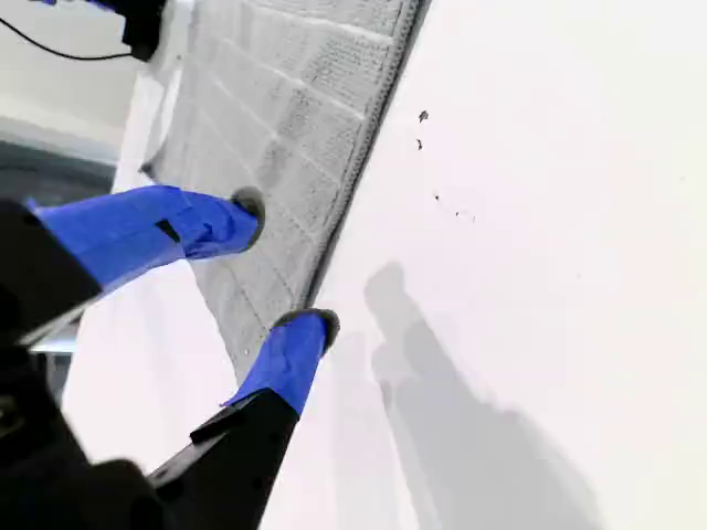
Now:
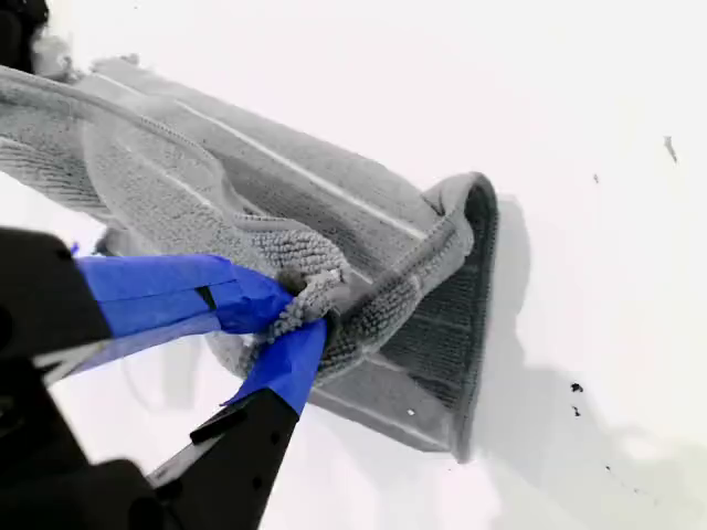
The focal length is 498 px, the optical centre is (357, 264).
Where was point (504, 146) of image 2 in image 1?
out of view
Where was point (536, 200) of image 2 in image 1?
out of view
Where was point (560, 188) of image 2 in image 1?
out of view
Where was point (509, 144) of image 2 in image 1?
out of view
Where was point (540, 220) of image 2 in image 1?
out of view
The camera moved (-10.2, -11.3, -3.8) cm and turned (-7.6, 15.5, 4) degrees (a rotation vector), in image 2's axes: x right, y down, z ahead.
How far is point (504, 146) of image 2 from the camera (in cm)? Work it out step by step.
Same point in image 1: out of view, so can't triangulate
Estimated depth ≈ 18.3 cm
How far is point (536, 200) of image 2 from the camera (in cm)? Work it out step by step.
Same point in image 1: out of view, so can't triangulate
Estimated depth ≈ 17.9 cm
